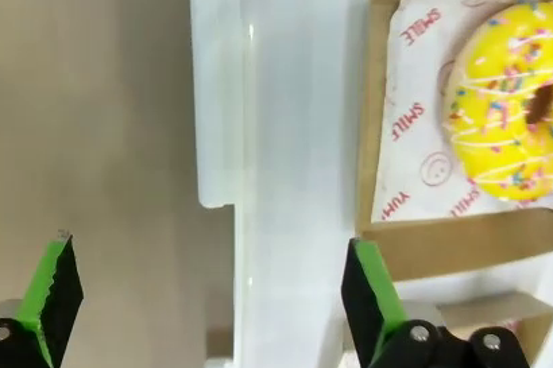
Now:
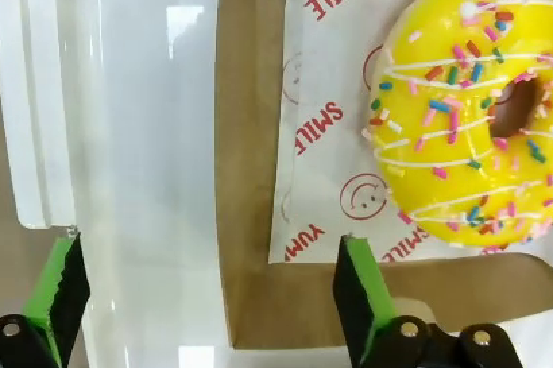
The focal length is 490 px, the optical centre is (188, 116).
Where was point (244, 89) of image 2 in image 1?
[365, 97]
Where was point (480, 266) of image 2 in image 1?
[515, 217]
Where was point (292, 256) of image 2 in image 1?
[386, 216]
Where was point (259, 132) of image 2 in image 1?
[369, 126]
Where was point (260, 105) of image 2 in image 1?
[371, 107]
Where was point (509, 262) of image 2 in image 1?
[534, 214]
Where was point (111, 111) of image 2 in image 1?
[264, 115]
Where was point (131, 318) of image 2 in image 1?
[263, 276]
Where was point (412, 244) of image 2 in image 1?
[468, 203]
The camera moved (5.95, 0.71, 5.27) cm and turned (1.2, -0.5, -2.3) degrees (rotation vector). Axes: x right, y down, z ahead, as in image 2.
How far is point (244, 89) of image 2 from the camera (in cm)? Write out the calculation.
In image 1: (365, 97)
Lens distortion: too large to triangulate
Depth ≈ 14.3 cm
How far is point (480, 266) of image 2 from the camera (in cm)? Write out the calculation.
In image 1: (515, 217)
Lens distortion: too large to triangulate
Depth ≈ 16.2 cm
